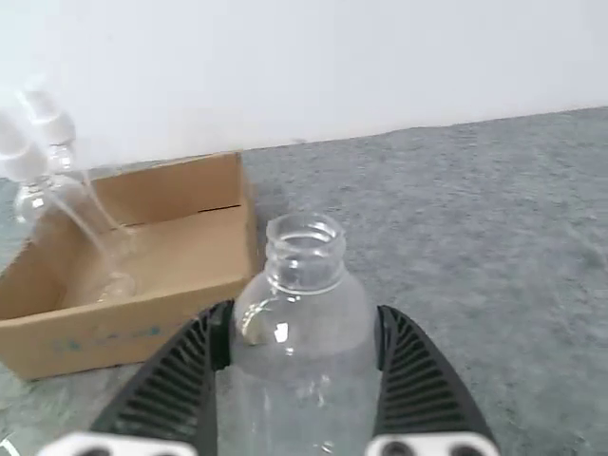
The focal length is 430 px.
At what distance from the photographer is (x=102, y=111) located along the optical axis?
0.46 m

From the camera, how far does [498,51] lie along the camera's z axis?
0.42 m

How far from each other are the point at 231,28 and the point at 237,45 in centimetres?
1.5

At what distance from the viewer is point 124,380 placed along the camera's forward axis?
0.26m

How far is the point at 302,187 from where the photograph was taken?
1.323 ft

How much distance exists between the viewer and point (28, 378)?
0.879ft

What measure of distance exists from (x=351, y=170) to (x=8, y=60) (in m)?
0.36

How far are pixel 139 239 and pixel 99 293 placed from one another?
6.1 cm

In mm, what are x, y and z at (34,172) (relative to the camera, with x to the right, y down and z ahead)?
(-158, -32, 244)

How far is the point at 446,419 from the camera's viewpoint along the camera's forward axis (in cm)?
8.2

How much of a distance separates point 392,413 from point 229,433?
5.95 inches

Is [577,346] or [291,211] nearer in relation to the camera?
[577,346]

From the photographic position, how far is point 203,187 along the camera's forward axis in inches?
14.56

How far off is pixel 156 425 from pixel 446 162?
369mm

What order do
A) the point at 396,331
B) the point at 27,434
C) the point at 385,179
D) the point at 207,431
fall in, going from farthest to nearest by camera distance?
the point at 385,179 > the point at 27,434 > the point at 396,331 > the point at 207,431

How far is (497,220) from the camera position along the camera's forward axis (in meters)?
0.33

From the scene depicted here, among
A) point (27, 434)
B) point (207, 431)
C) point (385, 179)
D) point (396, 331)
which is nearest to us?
point (207, 431)

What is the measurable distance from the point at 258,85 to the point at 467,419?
0.41 metres

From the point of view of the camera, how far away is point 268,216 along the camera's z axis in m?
0.38

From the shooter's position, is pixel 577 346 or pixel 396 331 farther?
pixel 577 346

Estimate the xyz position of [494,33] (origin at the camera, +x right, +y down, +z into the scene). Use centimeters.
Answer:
(17.2, -18.5, 40.8)

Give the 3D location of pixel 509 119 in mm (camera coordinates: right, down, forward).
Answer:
(206, -115, 451)

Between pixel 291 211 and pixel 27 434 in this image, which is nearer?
pixel 27 434
